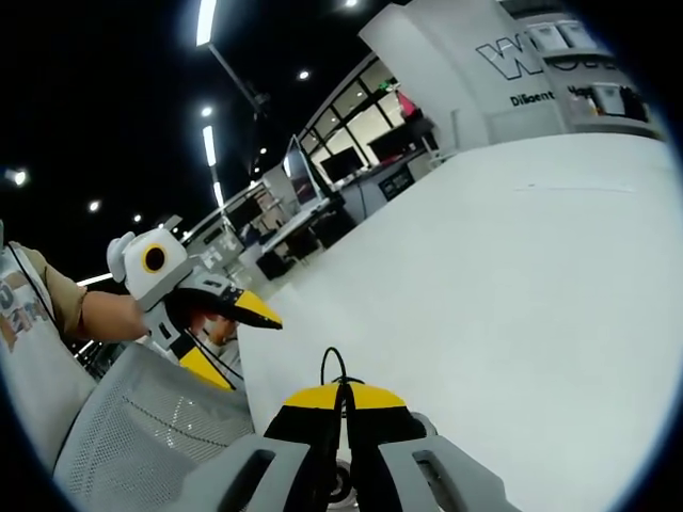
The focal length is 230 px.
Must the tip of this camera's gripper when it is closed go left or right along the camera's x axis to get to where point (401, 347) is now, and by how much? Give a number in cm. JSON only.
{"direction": "right", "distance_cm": 5.4}

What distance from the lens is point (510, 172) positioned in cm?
40.8

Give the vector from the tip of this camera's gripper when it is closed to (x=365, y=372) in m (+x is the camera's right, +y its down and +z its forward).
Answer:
(0.017, 0.041, 0.085)

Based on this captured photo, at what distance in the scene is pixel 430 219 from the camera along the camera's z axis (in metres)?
0.43

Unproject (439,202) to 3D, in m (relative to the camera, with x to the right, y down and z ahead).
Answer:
(0.226, -0.163, 0.489)

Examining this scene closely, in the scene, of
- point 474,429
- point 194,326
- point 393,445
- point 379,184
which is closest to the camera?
point 393,445

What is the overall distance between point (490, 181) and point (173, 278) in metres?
0.61

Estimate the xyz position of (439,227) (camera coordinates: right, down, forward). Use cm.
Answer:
(17.2, -7.7, 38.1)

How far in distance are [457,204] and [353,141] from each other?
3964 millimetres

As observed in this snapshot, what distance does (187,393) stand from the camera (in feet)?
0.72

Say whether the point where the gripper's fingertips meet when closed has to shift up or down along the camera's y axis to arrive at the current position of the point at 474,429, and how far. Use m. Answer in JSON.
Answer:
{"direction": "down", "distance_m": 0.048}

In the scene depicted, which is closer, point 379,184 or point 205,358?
point 205,358

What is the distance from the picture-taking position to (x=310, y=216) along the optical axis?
0.68 metres

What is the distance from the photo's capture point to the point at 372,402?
0.263 feet

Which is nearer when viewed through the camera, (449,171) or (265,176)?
(449,171)

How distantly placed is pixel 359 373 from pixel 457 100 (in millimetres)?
2256

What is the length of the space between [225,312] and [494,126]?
1.26 metres

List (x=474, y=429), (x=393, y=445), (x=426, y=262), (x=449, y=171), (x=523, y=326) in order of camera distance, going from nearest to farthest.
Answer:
(x=393, y=445)
(x=474, y=429)
(x=523, y=326)
(x=426, y=262)
(x=449, y=171)

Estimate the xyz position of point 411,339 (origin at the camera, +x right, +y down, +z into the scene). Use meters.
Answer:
(0.068, 0.071, 0.215)

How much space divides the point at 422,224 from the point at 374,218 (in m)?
0.24

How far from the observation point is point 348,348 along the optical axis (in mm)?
255

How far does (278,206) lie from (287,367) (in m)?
4.04

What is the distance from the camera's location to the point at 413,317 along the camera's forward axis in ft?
0.79

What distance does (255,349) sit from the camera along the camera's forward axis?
0.38 meters

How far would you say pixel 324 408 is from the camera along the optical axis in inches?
2.96

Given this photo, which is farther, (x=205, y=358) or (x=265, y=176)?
(x=265, y=176)

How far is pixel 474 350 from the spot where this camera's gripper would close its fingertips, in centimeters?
11.3
